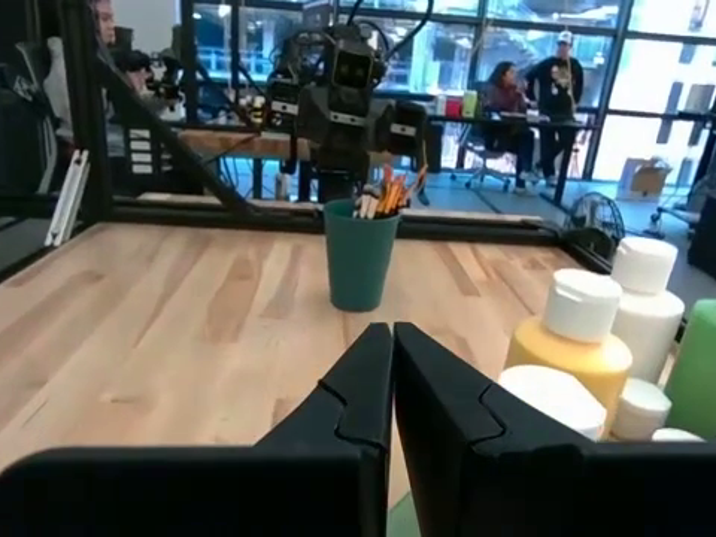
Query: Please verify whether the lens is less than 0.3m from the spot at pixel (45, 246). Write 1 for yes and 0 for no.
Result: 0
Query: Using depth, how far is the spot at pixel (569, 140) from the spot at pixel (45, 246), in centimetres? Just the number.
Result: 466.0
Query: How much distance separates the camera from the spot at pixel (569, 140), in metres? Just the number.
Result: 4.468
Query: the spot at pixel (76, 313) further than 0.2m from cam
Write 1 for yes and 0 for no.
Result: 1
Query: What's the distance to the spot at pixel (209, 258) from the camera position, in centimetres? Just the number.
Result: 62.4
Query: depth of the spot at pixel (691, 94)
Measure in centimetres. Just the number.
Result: 431.6
